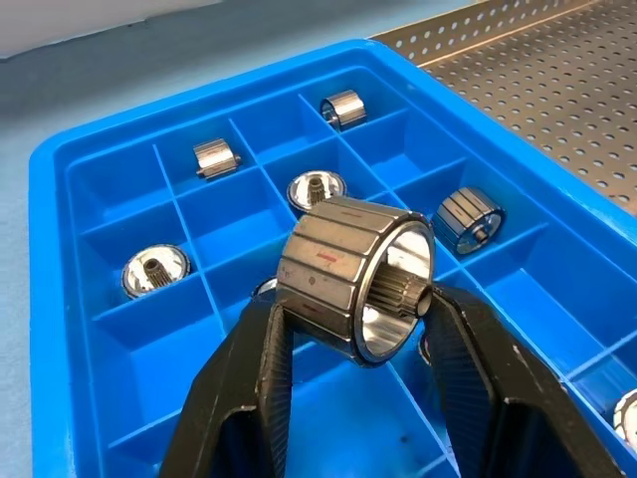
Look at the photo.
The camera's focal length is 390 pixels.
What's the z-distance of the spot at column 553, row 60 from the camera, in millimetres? About 358 millimetres from the camera.
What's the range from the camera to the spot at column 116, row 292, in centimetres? 20.8 centimetres, roughly.
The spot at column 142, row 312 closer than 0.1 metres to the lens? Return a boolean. false
